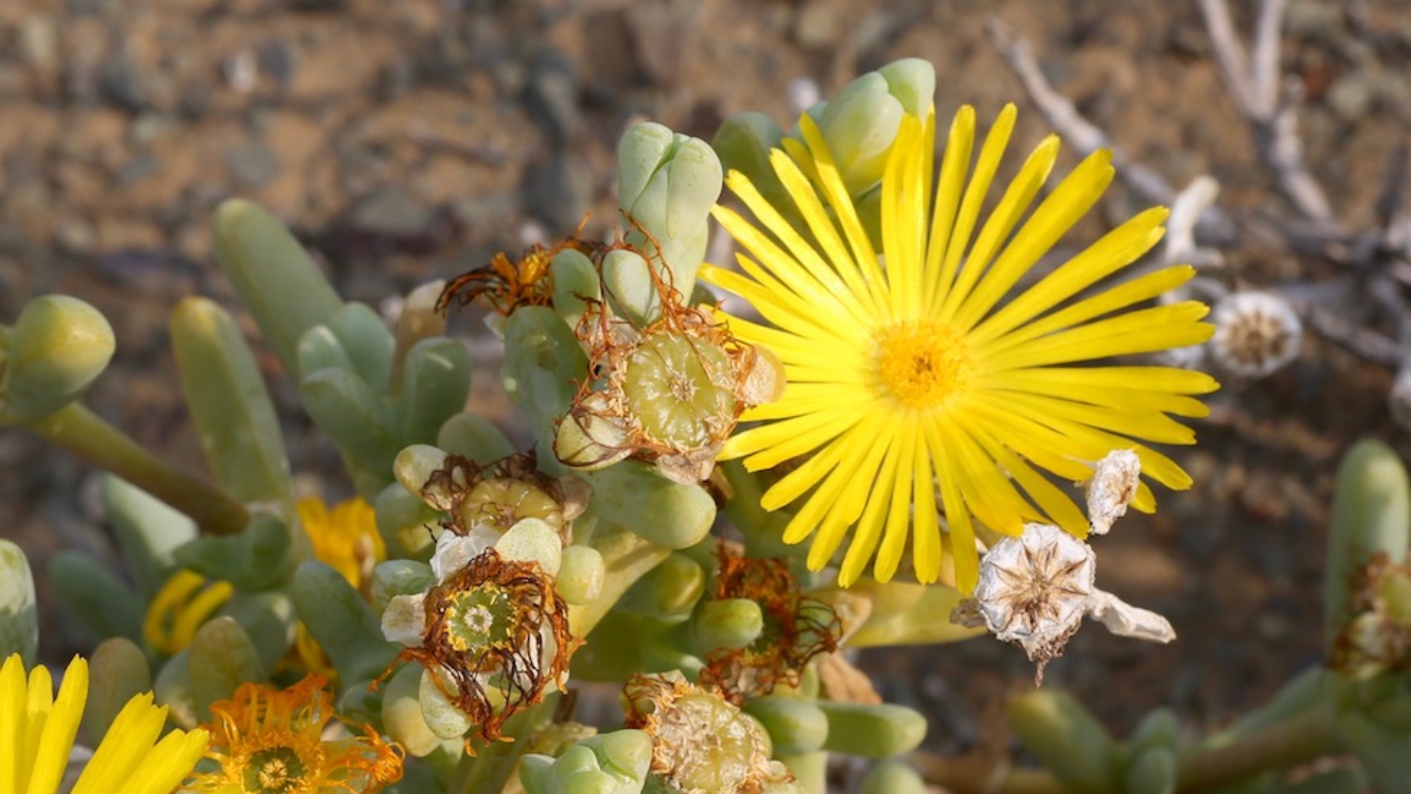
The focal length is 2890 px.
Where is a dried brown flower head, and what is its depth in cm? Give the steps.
Location: (662, 387)
Endpoints: (557, 430), (769, 352)
Size in pixels = √((769 - 557)² + (430 - 352)²) = 226 px
Physical size ≈ 1.6 cm
Distance = focal length · physical size / size in pixels = 2890 · 1.6 / 226 = 20.5 cm
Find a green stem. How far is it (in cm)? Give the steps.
Location: (142, 468)
Endpoints: (46, 415), (245, 526)
Size in pixels = √((245 - 46)² + (526 - 415)²) = 228 px
Physical size ≈ 2.0 cm
Distance = focal length · physical size / size in pixels = 2890 · 2.0 / 228 = 25.4 cm
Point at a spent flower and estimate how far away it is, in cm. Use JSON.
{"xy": [286, 758], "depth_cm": 20.9}
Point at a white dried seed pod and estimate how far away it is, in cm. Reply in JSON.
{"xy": [1036, 589], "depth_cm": 20.5}
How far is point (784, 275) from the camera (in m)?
0.219
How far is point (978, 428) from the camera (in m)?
0.221
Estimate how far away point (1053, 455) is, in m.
0.217
